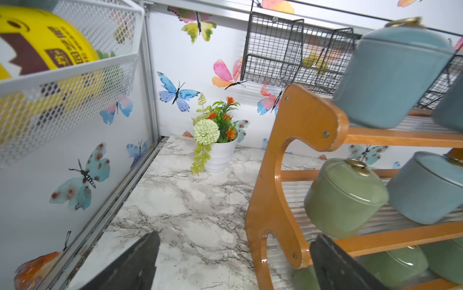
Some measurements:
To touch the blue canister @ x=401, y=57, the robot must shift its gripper 148 mm right, 90 mm up and 99 mm forward.
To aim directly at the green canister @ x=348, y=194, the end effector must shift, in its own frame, down.
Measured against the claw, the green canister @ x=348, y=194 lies right.
